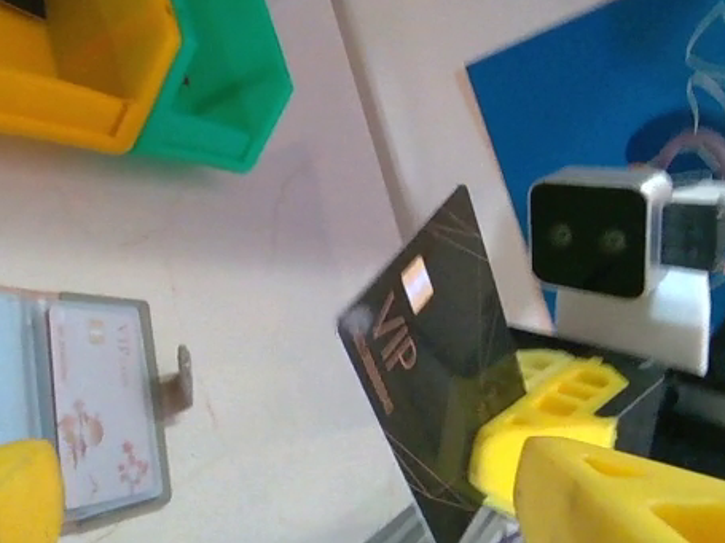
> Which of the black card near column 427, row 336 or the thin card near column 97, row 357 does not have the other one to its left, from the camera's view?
the thin card
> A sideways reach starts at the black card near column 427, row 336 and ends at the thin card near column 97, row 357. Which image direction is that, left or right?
left
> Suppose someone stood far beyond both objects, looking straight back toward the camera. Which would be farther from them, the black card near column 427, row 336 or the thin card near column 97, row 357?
the black card
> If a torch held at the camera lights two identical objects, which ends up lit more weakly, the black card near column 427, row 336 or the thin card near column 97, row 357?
the thin card
